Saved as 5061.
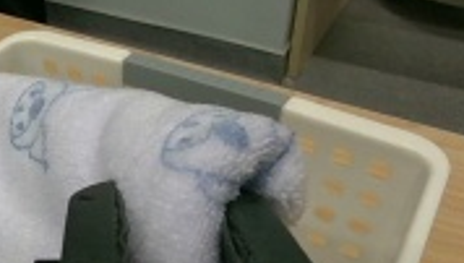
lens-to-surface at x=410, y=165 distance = 228 mm
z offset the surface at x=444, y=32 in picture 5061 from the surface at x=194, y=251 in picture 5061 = 1637 mm
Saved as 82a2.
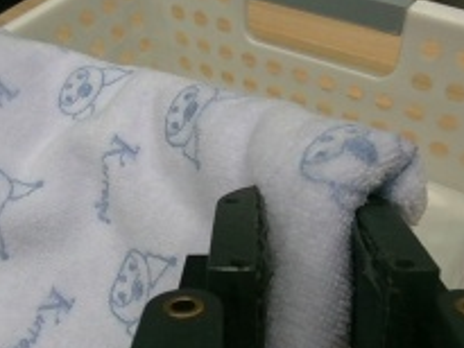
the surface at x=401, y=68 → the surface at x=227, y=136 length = 128 mm
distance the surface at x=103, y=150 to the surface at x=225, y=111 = 45 mm
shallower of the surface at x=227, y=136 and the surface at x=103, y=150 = The surface at x=227, y=136
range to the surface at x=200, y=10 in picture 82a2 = 259 mm
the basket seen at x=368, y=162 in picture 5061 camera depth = 237 mm
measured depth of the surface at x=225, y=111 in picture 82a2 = 119 mm
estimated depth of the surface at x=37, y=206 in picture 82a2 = 146 mm
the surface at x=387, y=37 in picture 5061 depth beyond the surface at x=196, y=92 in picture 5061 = 1429 mm
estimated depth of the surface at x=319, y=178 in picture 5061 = 250 mm
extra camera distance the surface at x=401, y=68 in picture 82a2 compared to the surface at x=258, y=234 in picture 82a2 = 124 mm
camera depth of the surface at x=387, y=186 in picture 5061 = 237 mm
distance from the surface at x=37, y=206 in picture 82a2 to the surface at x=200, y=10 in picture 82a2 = 152 mm
